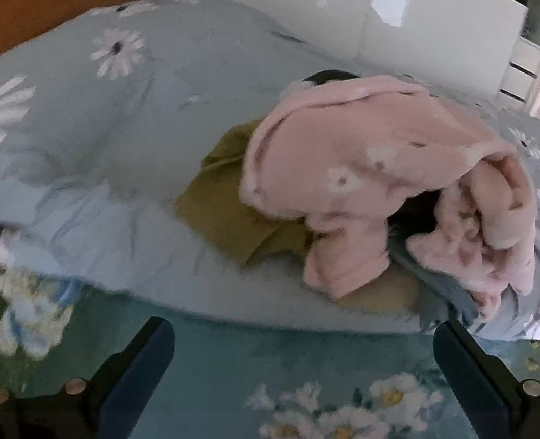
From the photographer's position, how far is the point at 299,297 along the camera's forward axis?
0.361m

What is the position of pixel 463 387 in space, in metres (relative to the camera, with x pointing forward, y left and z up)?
(0.074, -0.059, -0.053)

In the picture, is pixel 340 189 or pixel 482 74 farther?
pixel 482 74

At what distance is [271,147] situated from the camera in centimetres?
32.8

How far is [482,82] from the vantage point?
3.964 ft

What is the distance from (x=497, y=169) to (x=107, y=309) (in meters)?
0.496

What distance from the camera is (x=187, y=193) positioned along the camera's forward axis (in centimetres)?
40.7

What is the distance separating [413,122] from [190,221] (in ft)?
0.964

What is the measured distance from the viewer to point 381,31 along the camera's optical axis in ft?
3.885

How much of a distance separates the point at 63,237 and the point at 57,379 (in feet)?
0.616

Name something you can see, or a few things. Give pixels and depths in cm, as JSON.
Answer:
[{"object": "olive-green garment", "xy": [230, 205], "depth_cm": 39.2}, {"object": "daisy-print duvet", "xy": [102, 154], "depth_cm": 50.3}, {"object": "pink fleece garment", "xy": [378, 170], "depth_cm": 29.4}]

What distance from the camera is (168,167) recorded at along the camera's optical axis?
1.741 feet

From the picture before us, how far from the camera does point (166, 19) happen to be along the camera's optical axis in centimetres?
69.0

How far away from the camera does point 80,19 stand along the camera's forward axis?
53.9 cm

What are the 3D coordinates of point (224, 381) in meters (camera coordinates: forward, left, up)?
(0.323, 0.056, -0.184)

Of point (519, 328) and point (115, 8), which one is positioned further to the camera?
point (115, 8)

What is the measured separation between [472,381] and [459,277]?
0.938 ft

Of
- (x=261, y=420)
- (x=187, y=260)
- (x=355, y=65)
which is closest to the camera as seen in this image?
(x=261, y=420)
